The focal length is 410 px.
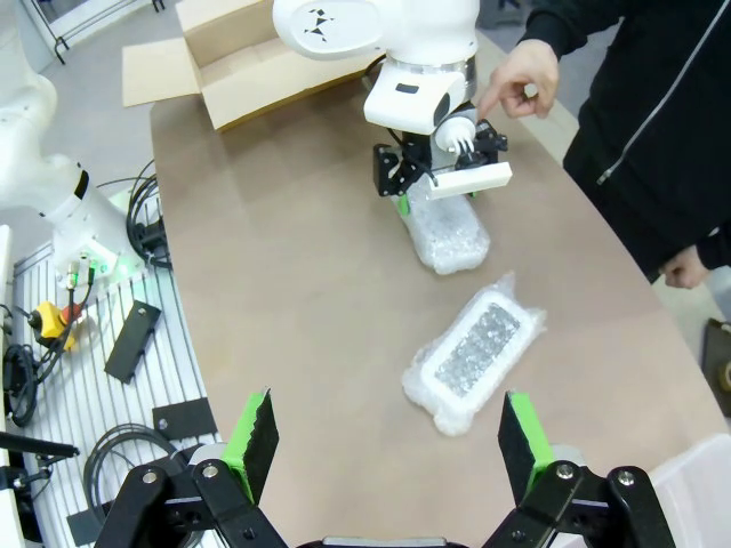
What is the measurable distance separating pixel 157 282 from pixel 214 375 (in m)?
0.33

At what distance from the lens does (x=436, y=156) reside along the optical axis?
15.53 inches

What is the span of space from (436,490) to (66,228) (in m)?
0.73

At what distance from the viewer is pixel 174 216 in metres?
0.60

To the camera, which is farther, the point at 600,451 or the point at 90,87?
the point at 90,87

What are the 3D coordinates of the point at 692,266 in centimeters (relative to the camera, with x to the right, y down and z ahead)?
(57.0, -2.8, 55.9)

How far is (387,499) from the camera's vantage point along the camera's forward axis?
0.41 metres

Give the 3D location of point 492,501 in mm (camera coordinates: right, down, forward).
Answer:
(140, 241, 396)

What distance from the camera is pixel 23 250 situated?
5.458 ft

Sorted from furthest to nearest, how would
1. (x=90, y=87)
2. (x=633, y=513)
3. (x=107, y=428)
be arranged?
(x=90, y=87)
(x=107, y=428)
(x=633, y=513)

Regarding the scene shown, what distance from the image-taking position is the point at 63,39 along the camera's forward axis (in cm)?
264.8

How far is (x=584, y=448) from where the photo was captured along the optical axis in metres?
0.41

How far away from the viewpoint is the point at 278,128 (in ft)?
2.16

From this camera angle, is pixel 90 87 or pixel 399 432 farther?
pixel 90 87

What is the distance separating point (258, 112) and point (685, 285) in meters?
0.76

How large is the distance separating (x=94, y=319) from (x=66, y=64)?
3553mm

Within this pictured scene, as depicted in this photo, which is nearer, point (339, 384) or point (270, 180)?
point (339, 384)

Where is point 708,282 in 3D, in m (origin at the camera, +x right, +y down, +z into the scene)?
(1.493, -0.001, 1.353)

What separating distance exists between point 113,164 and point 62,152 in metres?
0.61

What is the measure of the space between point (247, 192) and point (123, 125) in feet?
6.91

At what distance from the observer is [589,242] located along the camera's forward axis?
0.52 meters

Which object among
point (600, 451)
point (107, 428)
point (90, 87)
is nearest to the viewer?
point (600, 451)

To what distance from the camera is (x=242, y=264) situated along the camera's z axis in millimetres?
549
